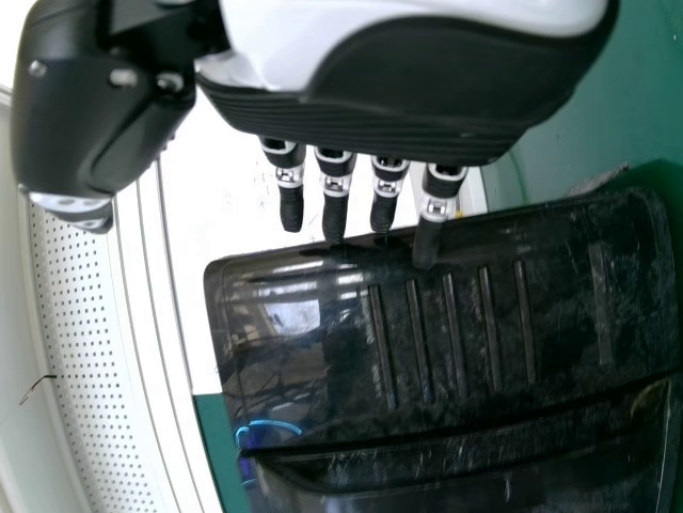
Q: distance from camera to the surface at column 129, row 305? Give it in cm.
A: about 63.3 cm
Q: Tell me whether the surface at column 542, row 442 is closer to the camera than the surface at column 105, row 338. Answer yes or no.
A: yes
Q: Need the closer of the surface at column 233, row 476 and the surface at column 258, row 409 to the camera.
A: the surface at column 258, row 409
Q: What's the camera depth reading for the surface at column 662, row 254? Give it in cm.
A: about 18.7 cm
